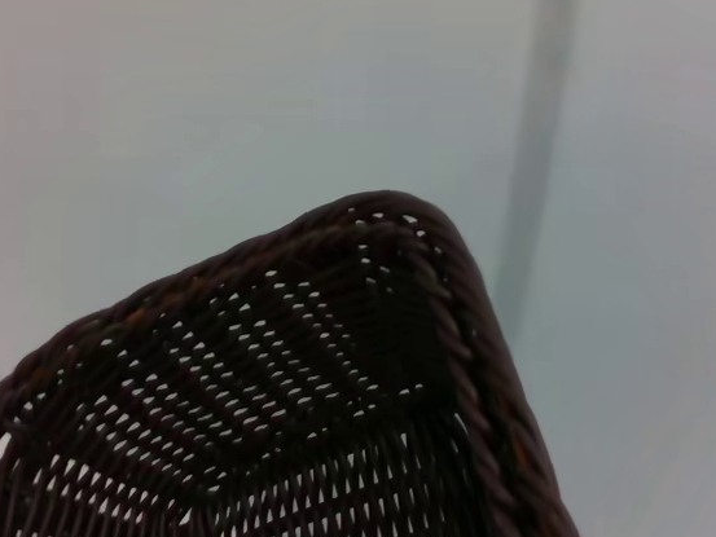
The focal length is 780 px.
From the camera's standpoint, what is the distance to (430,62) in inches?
16.01

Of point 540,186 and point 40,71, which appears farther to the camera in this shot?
point 40,71

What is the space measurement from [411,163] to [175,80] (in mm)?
155

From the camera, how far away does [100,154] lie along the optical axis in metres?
0.507

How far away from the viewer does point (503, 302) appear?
1.379 feet

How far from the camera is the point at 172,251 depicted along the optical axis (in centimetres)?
50.3

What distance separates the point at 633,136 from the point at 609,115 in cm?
1.5

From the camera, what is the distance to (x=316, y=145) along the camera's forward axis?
1.456 feet

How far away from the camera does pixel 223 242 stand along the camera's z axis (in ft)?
1.588

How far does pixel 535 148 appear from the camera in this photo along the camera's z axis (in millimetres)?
396

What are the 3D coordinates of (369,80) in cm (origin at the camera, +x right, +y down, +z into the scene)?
(0.6, -10.1, 42.2)

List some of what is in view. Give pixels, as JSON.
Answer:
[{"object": "basket", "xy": [324, 419]}]

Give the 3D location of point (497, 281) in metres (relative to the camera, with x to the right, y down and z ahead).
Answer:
(0.075, 0.007, 0.419)

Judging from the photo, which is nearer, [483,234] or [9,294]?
[483,234]

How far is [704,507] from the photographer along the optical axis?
402mm

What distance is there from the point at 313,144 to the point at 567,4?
0.152 metres

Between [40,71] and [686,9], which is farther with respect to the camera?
[40,71]
